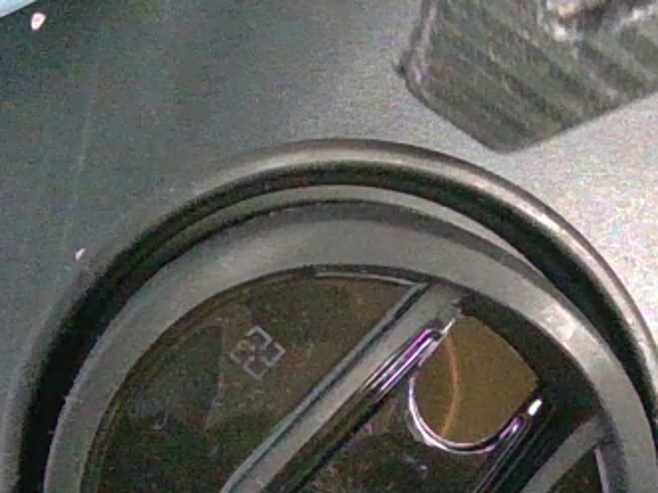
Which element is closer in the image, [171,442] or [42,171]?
[171,442]

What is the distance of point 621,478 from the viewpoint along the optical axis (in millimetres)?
83

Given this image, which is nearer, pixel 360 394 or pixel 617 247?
pixel 360 394

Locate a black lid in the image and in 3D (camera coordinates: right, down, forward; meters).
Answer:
[350, 470], at (0.003, 0.026, 0.089)

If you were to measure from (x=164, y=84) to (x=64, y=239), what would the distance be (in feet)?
0.16

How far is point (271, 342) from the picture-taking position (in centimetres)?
8.6

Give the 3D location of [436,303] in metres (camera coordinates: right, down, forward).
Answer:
(0.012, 0.006, 0.084)

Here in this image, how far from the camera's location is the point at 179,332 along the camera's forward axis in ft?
0.28

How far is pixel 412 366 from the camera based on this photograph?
0.09 metres

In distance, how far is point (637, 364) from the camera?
94 millimetres

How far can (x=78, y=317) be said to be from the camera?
9.2 centimetres

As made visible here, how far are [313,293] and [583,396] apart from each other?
31 mm

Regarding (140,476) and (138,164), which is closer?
(140,476)

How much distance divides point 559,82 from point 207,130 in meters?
0.15

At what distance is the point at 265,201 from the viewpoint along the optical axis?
0.312 feet

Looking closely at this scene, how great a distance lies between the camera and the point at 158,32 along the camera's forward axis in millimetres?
213

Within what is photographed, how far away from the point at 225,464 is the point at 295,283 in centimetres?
2.2

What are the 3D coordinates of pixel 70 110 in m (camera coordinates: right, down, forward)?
(-0.069, -0.036, 0.212)
